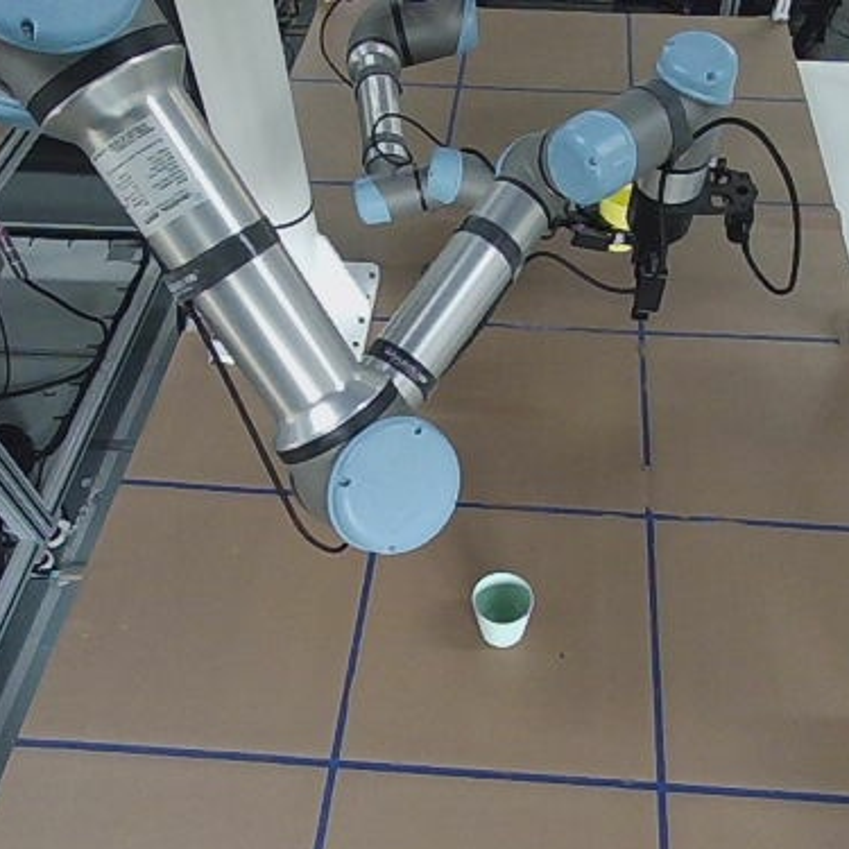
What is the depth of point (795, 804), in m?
0.994
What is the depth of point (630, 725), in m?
1.054
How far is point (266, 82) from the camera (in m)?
1.106
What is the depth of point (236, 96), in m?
1.102
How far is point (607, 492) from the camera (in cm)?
126.5
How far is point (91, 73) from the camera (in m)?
0.540
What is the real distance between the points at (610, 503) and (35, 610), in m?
1.604
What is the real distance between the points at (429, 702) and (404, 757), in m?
0.076
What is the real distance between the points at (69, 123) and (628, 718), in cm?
84.7
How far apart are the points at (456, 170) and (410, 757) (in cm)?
82.9
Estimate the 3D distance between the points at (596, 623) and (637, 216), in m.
0.519
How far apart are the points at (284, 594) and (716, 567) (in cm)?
60.9
